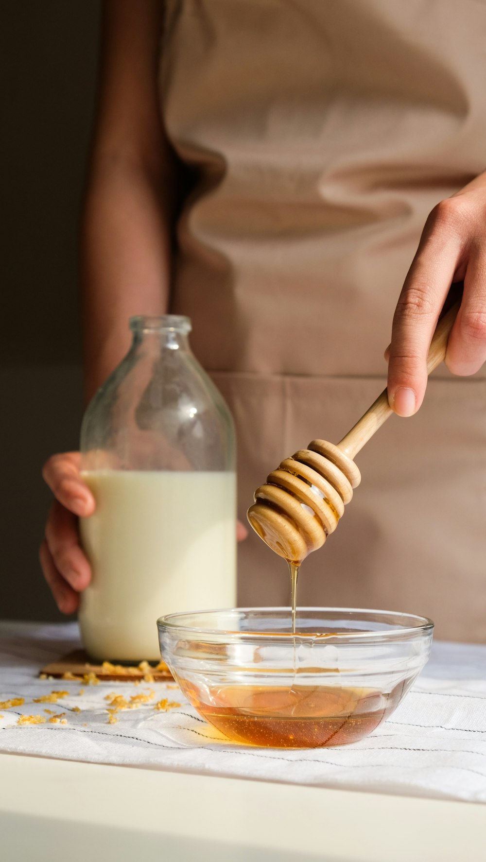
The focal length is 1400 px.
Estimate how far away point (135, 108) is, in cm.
108.7
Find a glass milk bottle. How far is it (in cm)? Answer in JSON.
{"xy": [157, 493], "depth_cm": 81.4}
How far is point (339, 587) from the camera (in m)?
0.981
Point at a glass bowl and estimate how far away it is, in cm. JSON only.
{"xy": [294, 670], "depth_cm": 60.9}
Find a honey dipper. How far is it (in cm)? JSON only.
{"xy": [322, 477], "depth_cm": 64.4}
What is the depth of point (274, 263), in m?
0.987
